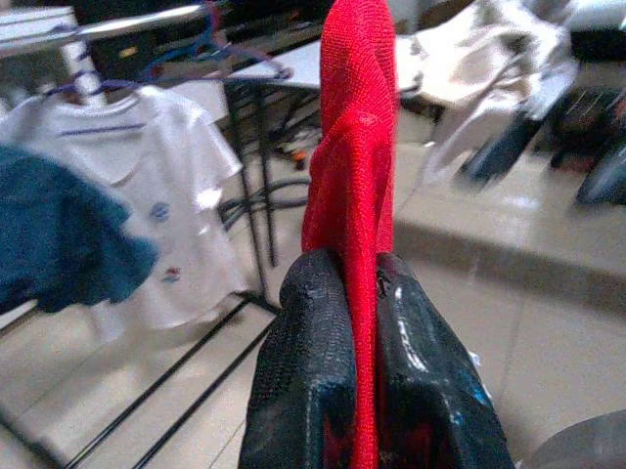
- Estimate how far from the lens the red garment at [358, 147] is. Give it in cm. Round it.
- 8 cm
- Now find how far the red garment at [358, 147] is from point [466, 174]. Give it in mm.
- 182 mm
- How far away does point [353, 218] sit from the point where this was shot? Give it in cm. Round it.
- 7 cm
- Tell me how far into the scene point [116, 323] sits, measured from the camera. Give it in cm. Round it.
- 90 cm
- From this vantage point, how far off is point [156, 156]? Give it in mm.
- 737 mm
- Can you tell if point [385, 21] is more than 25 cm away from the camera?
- No
